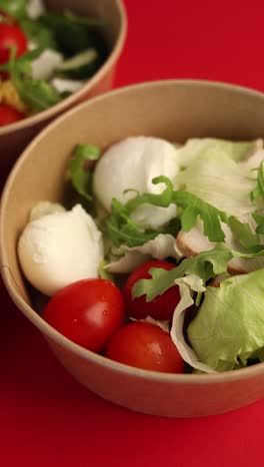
Which is farther out, the spot at pixel (233, 144) or the cherry tomato at pixel (87, 312)?
the spot at pixel (233, 144)

How far is the arugula leaf at pixel (164, 202) from the cherry tomato at pixel (87, 312) in centimeters?
6.1 centimetres

Tell me the distance from the viewpoint to the mozzarella ball at pixel (136, 175). In centimeters, please.
47.9 centimetres

distance camera the spot at pixel (167, 153)
In centimeters, please.
48.4 centimetres

The mozzarella ball at pixel (136, 175) and the spot at pixel (167, 153): distance in centimeters?
1.8 centimetres

What is the distance between the camera and the arugula leaf at pixel (164, 202) in centimeters?
45.5 centimetres

How far off is the spot at pixel (19, 96) from whoever took this picture in centimeters?
52.2 centimetres

How much distance separates the camera from the spot at pixel (176, 105) in centimeters?
50.6 centimetres

